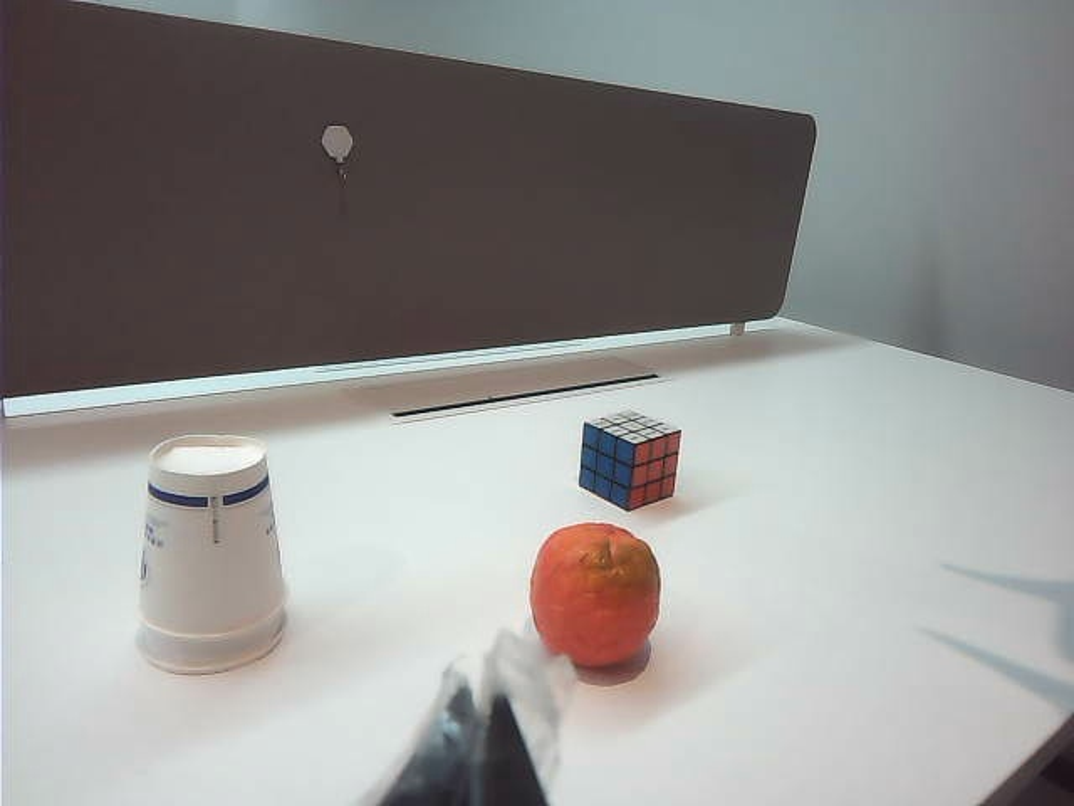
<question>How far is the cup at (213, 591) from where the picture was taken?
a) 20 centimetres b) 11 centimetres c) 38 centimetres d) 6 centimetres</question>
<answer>c</answer>
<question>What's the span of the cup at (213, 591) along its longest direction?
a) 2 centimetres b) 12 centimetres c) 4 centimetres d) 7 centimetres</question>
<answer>b</answer>
